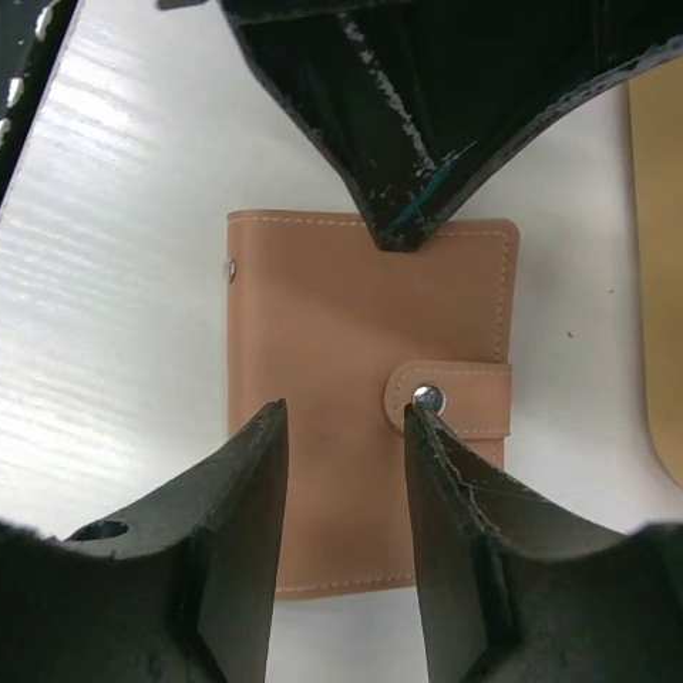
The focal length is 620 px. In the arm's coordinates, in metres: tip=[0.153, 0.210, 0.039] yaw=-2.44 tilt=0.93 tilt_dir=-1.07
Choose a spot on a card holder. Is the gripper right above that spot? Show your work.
Card holder: at (364, 326)
Where the gripper would land: (329, 406)
Error right in the picture: about 0.010 m
Error up in the picture: about 0.021 m
Picture right, in the arm's axes = (cos(yaw), sin(yaw)) = (cos(-2.44), sin(-2.44)) = (-0.764, -0.645)
Picture up, in the arm's axes = (-sin(yaw), cos(yaw)) = (0.645, -0.764)
Move = error right * picture right + error up * picture up = 0.010 * (-0.764, -0.645) + 0.021 * (0.645, -0.764) = (0.006, -0.022) m
Goal = tip + move = (0.153, 0.210) + (0.006, -0.022) = (0.159, 0.188) m
Distance to move = sqrt(0.006^2 + (-0.022)^2) = 0.023 m
Lined up (within 0.02 m)? 0.023 >= 0.02, so no
